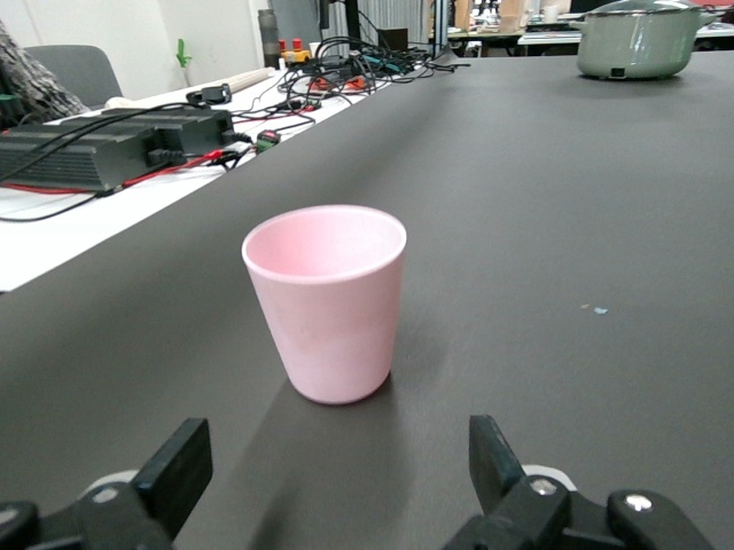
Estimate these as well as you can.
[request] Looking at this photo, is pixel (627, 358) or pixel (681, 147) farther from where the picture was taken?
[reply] pixel (681, 147)
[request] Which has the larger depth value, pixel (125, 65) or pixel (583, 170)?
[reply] pixel (125, 65)
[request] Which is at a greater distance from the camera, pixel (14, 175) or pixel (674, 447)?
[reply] pixel (14, 175)
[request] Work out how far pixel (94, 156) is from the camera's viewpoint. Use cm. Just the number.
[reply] 53.1
